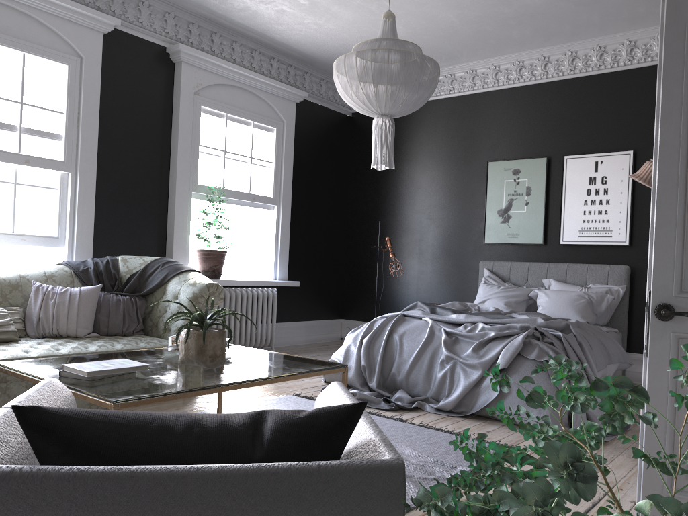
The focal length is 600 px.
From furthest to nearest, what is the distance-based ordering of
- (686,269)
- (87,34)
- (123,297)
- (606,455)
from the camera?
(87,34)
(123,297)
(606,455)
(686,269)

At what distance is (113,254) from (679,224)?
208 inches

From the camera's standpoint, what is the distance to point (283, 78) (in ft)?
26.1

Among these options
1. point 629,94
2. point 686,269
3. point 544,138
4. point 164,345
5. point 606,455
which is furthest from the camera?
point 544,138

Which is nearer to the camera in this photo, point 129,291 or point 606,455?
point 606,455

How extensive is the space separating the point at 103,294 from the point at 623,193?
18.2 ft

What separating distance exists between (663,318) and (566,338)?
2271mm

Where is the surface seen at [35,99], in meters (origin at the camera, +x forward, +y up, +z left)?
(5.44, 1.56, 2.82)

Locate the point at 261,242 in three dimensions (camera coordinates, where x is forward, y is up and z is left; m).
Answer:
(8.16, 0.38, 1.13)

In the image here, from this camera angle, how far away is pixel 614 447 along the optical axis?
3.99m

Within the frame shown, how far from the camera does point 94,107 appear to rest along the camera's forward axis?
583cm

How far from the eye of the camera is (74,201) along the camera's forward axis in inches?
227

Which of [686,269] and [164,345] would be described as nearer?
[686,269]

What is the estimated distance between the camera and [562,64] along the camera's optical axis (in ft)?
23.5

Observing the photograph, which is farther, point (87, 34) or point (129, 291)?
point (87, 34)

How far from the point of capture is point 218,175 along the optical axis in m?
7.12

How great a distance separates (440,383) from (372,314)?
4.04 m

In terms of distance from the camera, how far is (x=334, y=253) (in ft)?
29.6

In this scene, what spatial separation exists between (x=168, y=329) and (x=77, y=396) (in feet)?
9.04

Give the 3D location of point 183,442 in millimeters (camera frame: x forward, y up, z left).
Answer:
(1037, -300, 280)

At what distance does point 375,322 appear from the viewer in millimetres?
5673

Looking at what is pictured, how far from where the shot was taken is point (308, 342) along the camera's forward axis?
8.57 metres

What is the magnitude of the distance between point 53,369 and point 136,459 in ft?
6.89
